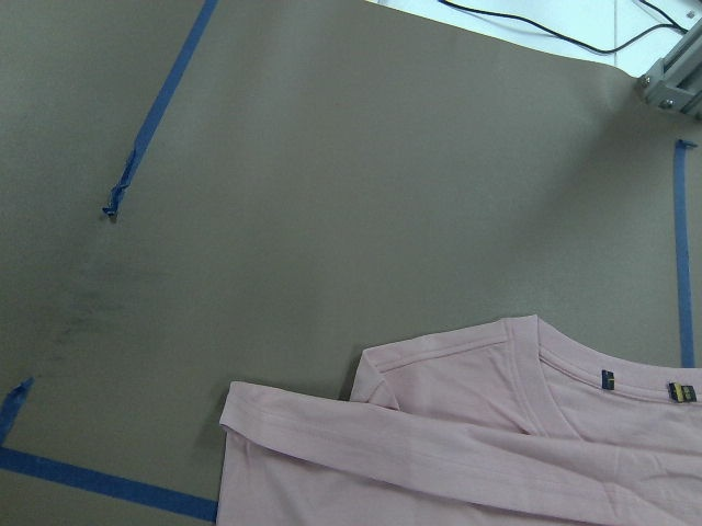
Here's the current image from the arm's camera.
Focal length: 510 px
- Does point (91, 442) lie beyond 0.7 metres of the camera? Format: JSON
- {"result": false}
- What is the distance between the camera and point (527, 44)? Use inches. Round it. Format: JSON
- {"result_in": 24}
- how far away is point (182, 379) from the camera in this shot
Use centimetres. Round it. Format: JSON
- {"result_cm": 30}
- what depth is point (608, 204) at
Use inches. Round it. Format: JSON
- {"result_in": 15}
